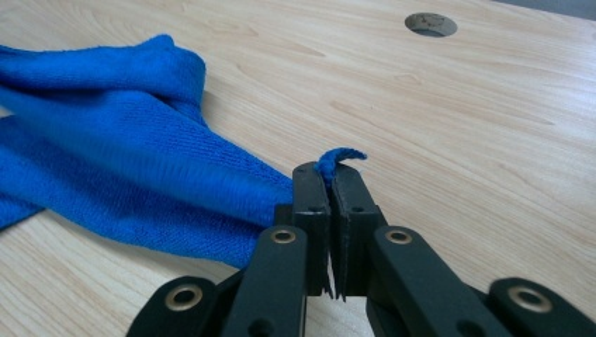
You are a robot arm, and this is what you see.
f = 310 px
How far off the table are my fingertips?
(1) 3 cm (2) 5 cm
(2)
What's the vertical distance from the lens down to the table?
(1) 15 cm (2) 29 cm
(1)
